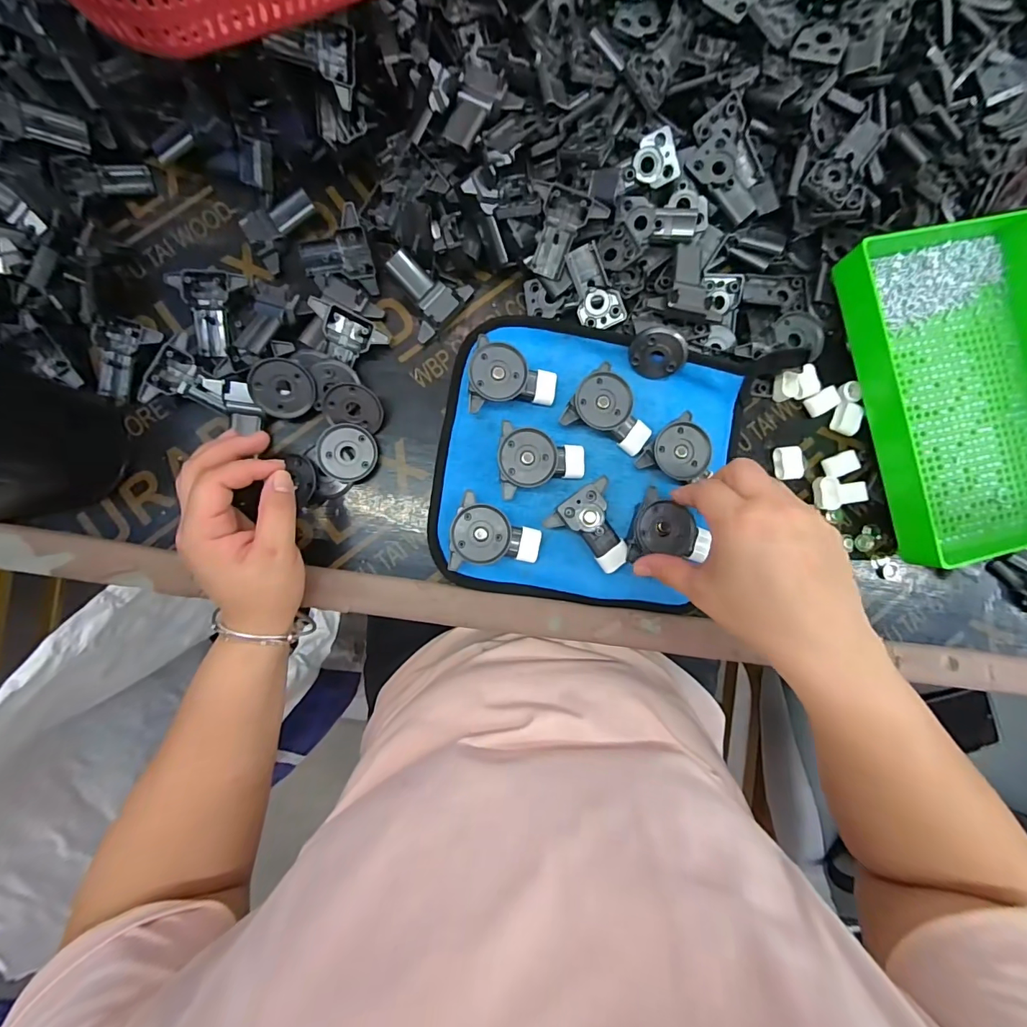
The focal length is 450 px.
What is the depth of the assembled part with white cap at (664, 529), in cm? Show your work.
Opposite edges: (626, 539), (711, 539)
Actual span: about 6.2 cm
Span in pixels = 711 - 626 = 85 px
Depth = focal length * actual span / span in pixels = 450 * 6.2 / 85 = 32.8 cm
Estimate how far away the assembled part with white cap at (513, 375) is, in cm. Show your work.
Opposite edges: (467, 373), (556, 374)
Actual span: about 6.7 cm
Span in pixels = sqrt((556 - 467)^2 + (374 - 373)^2) = 89 px
Depth = focal length * actual span / span in pixels = 450 * 6.7 / 89 = 33.9 cm
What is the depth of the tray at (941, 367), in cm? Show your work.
Opposite edges: (923, 227), (979, 563)
Actual span: about 26.3 cm
Span in pixels = sqrt((979 - 923)^2 + (563 - 227)^2) = 341 px
Depth = focal length * actual span / span in pixels = 450 * 26.3 / 341 = 34.7 cm
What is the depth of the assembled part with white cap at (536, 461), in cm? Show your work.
Opposite edges: (497, 460), (584, 460)
Actual span: about 6.6 cm
Span in pixels = 584 - 497 = 87 px
Depth = focal length * actual span / span in pixels = 450 * 6.6 / 87 = 34.1 cm
